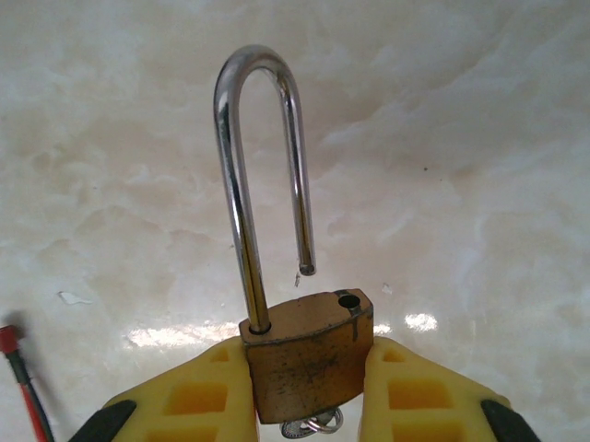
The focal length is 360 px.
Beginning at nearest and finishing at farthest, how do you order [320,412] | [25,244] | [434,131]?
[320,412], [434,131], [25,244]

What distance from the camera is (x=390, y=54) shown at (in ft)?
0.459

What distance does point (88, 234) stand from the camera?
17.0 cm

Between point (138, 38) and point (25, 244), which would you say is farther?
point (25, 244)

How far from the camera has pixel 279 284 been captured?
16.7 centimetres

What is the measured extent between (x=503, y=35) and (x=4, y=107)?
0.688ft

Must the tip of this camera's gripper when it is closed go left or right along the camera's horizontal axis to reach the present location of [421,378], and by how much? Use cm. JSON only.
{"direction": "right", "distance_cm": 2.4}

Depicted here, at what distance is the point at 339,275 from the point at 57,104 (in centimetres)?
14.5

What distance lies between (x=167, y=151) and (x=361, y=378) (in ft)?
0.414

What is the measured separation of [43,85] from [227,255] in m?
0.108

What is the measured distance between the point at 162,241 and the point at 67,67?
0.084 metres

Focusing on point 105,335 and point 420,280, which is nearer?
point 420,280

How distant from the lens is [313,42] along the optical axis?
142 mm

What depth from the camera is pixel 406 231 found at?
0.511 ft

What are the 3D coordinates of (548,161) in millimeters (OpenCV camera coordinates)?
(102, -25, 144)

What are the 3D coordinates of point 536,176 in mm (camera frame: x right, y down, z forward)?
(98, -20, 146)

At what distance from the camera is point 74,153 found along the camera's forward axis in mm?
161

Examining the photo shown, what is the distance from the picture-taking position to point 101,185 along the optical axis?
0.164 meters

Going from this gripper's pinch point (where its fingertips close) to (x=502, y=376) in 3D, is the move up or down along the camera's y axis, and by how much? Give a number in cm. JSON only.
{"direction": "down", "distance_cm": 3.5}

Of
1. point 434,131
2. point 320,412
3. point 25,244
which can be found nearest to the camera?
point 320,412

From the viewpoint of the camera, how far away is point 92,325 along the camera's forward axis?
0.595 ft

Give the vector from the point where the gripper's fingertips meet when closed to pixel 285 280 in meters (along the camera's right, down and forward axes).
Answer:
(-0.005, -0.010, 0.073)

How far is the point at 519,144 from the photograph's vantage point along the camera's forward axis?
143mm

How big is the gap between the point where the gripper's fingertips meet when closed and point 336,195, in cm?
8.0

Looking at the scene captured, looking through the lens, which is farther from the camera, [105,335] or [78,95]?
[105,335]

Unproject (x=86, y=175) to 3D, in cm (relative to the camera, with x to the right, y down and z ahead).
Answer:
(-9.5, -2.2, 16.3)

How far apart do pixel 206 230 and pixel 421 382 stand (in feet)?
0.387
